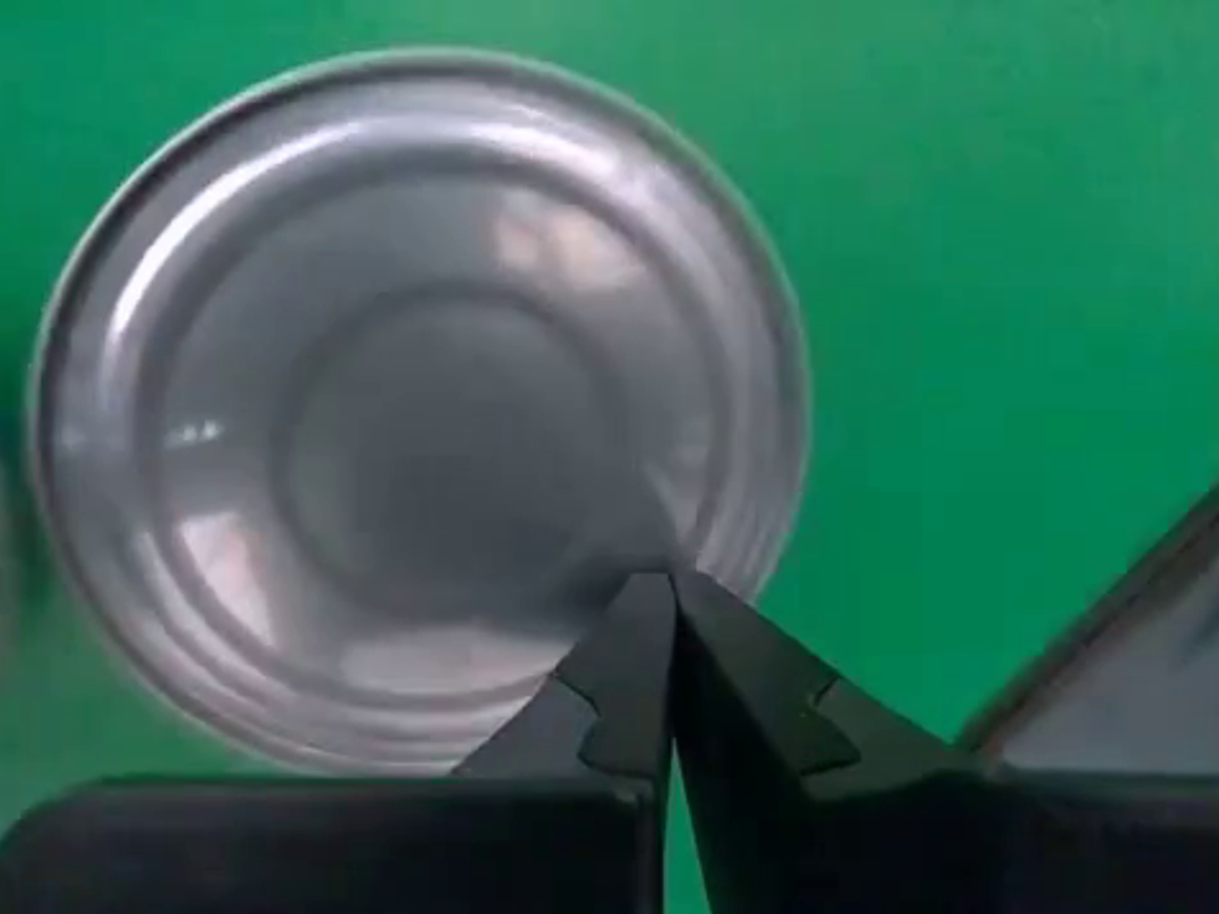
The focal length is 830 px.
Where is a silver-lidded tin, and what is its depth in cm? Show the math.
Position in the image: (421, 362)
Endpoints: (77, 584), (741, 202)
Span in the image = sqrt((741 - 77)^2 + (584 - 202)^2) = 766 px
Actual span ≈ 10.4 cm
Depth = focal length * actual span / span in the image = 830 * 10.4 / 766 = 11.3 cm
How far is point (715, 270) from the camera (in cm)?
11.6
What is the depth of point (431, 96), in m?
0.102
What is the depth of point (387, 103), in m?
0.101
